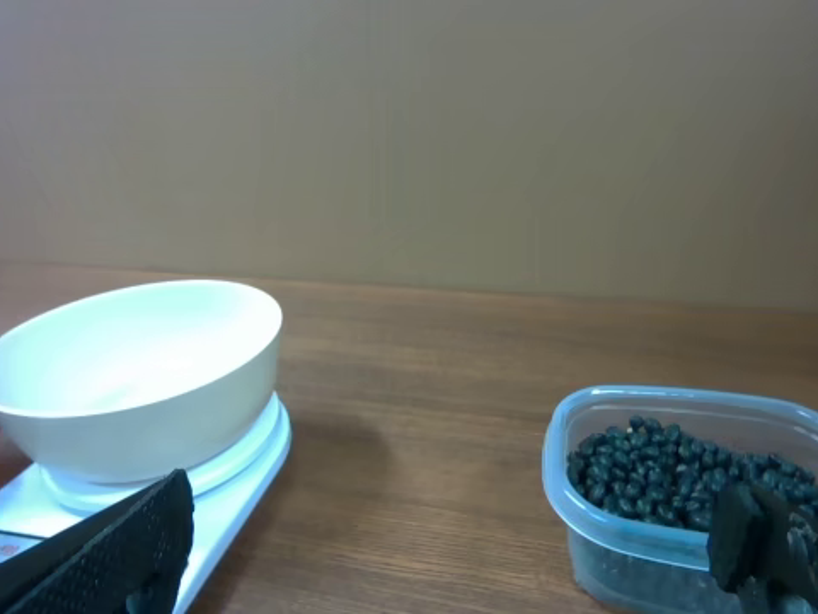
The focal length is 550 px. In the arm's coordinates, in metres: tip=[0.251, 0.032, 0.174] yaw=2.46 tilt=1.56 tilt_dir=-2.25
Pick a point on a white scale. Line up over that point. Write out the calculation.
White scale: at (45, 502)
Where the gripper would land: below the image
Error right in the image ≈ -0.244 m
Error up in the image ≈ 0.165 m
Image right, in the arm's axes = (cos(yaw), sin(yaw)) = (cos(2.46), sin(2.46)) = (-0.777, 0.630)
Image up, in the arm's axes = (-sin(yaw), cos(yaw)) = (-0.630, -0.777)
Move = error right * image right + error up * image up = -0.244 * (-0.777, 0.630) + 0.165 * (-0.630, -0.777) = (0.086, -0.282) m
New position = tip + move = (0.251, 0.032) + (0.086, -0.282) = (0.337, -0.250) m
Distance to move = sqrt(0.086^2 + (-0.282)^2) = 0.295 m
Lined up already (within 0.02 m)? 0.295 >= 0.02, so no
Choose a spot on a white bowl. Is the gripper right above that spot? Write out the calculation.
White bowl: at (123, 384)
Where the gripper would land: below the image
Error right in the image ≈ -0.243 m
Error up in the image ≈ 0.254 m
Image right, in the arm's axes = (cos(yaw), sin(yaw)) = (cos(2.46), sin(2.46)) = (-0.777, 0.630)
Image up, in the arm's axes = (-sin(yaw), cos(yaw)) = (-0.630, -0.777)
Move = error right * image right + error up * image up = -0.243 * (-0.777, 0.630) + 0.254 * (-0.630, -0.777) = (0.029, -0.350) m
New position = tip + move = (0.251, 0.032) + (0.029, -0.350) = (0.280, -0.318) m
Distance to move = sqrt(0.029^2 + (-0.350)^2) = 0.351 m
Lined up (within 0.02 m)? 0.351 >= 0.02, so no
